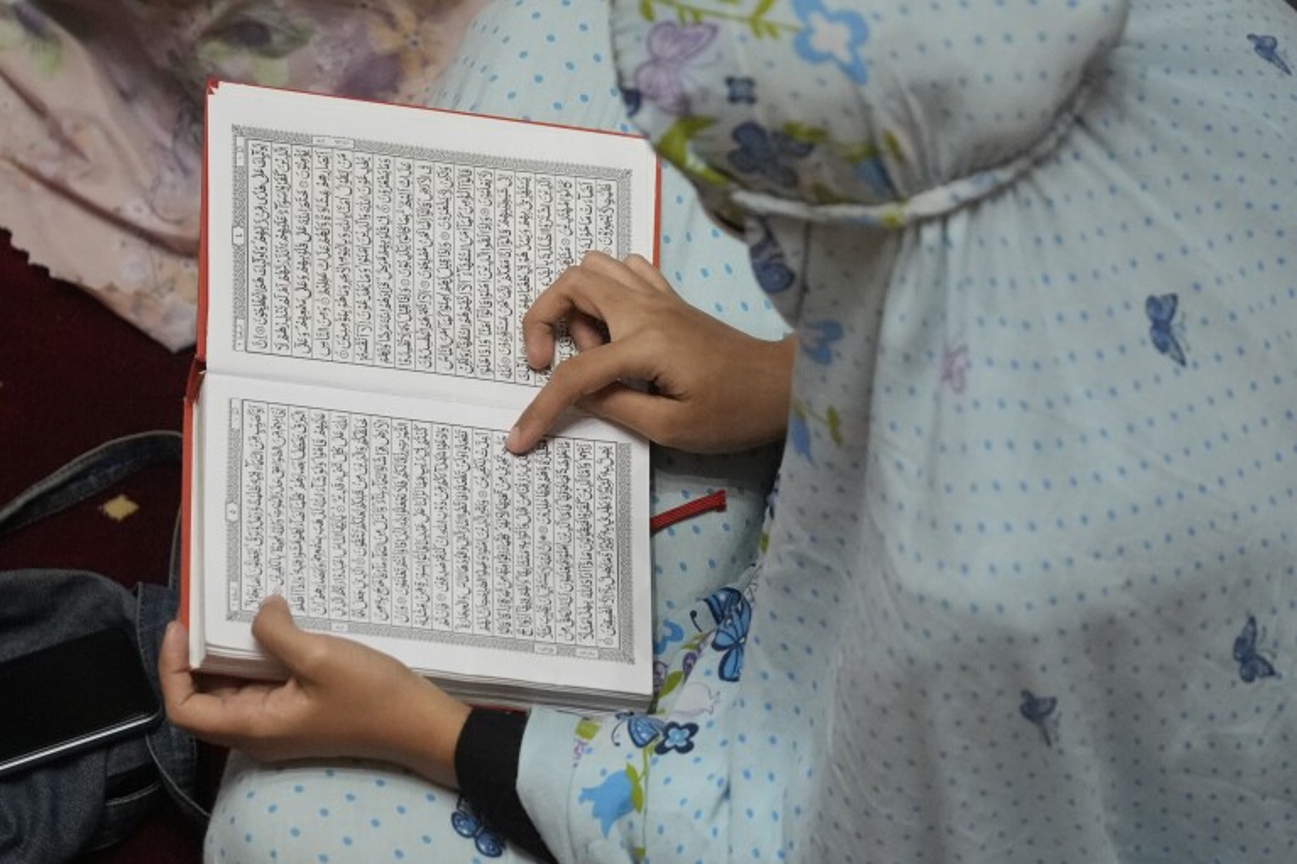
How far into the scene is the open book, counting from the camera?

approximately 99.8 centimeters

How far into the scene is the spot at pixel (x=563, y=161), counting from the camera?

approximately 104.3 centimeters

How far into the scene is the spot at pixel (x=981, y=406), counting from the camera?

approximately 73.1 centimeters

